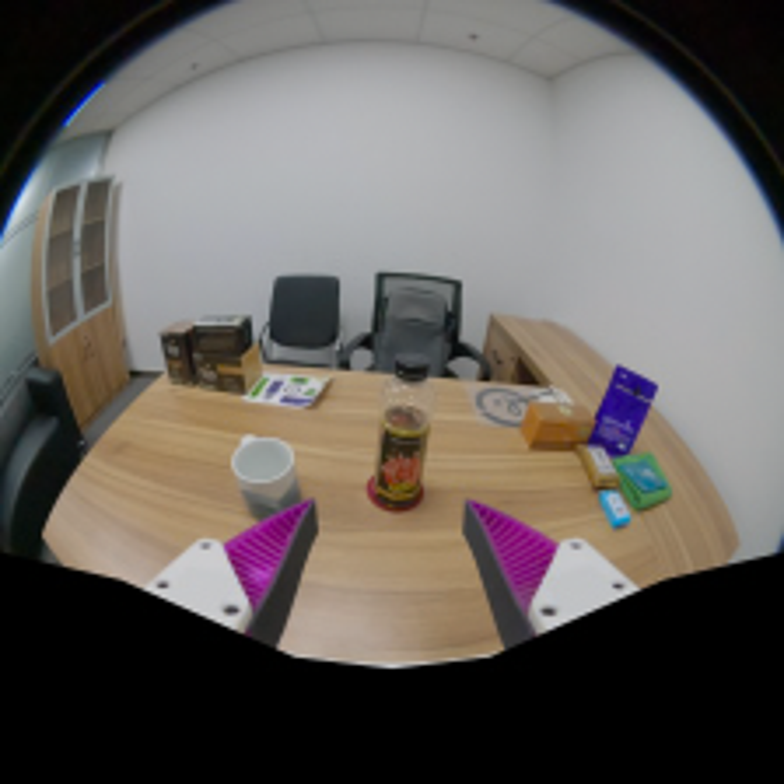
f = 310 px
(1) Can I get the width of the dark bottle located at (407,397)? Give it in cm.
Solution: 5.2cm
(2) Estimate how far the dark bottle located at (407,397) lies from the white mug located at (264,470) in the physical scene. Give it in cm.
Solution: 25.4cm
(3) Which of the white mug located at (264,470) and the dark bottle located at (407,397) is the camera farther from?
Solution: The white mug
